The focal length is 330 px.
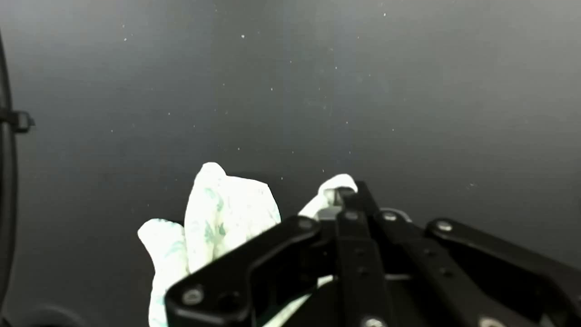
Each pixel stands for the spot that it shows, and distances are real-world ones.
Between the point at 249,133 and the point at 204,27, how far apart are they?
0.116 meters

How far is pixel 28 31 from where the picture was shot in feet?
1.120

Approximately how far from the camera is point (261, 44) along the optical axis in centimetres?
34.1

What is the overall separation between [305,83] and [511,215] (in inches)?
10.62

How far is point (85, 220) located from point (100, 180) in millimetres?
51

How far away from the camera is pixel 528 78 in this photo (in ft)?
1.132

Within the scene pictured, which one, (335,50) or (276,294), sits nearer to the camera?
(276,294)

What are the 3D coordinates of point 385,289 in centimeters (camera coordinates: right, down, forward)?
(2.2, 3.0, 8.1)

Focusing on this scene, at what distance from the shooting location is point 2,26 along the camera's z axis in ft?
1.119

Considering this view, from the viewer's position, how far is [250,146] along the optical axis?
0.358 metres

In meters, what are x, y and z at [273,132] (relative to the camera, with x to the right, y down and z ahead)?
(-0.020, -0.035, 0.355)

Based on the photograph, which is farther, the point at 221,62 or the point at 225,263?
the point at 221,62

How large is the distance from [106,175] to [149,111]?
8.7 cm

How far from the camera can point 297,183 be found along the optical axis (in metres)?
0.364

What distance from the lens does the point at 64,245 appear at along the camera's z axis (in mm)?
379

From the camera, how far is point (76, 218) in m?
0.374

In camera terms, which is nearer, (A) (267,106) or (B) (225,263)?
(B) (225,263)

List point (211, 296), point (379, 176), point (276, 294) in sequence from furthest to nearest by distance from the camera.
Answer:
point (379, 176) → point (276, 294) → point (211, 296)

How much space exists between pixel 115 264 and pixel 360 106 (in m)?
0.327

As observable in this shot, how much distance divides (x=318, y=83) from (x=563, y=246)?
0.330 metres

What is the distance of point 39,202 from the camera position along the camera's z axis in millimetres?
371

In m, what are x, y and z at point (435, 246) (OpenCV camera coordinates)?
(0.043, 0.025, 0.101)

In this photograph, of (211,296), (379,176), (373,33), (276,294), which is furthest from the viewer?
(379,176)
